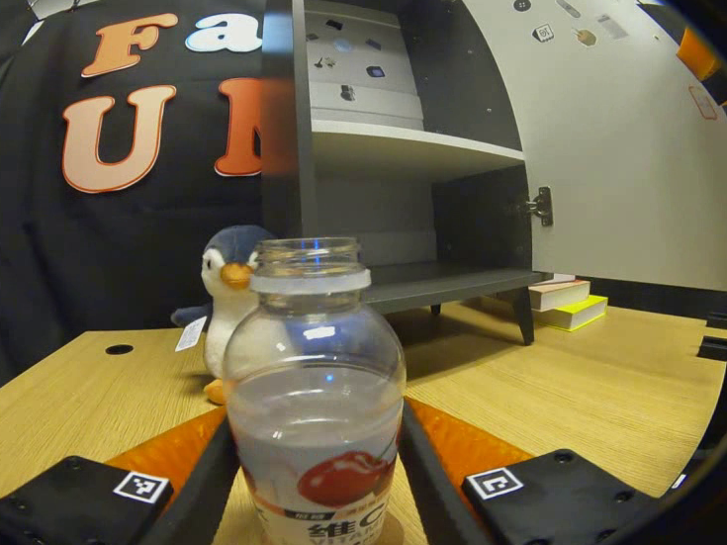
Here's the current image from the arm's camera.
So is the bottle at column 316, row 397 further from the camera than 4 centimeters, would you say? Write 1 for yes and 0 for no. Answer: 1
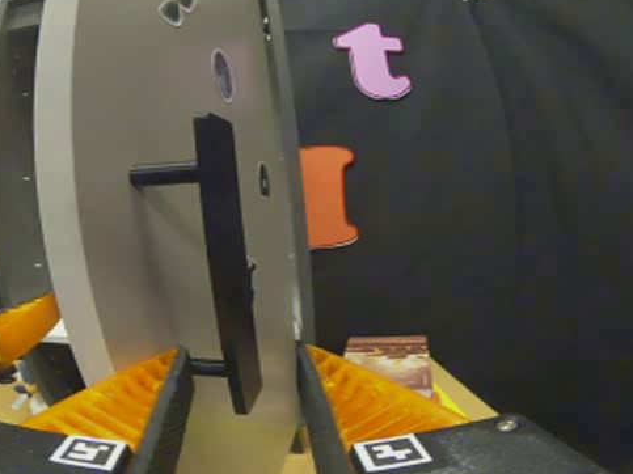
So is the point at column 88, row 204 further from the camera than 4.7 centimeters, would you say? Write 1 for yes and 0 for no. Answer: 1
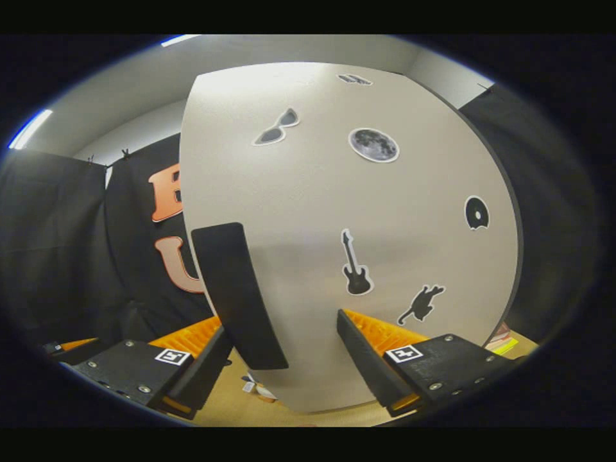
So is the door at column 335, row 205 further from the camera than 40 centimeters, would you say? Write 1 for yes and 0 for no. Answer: 0
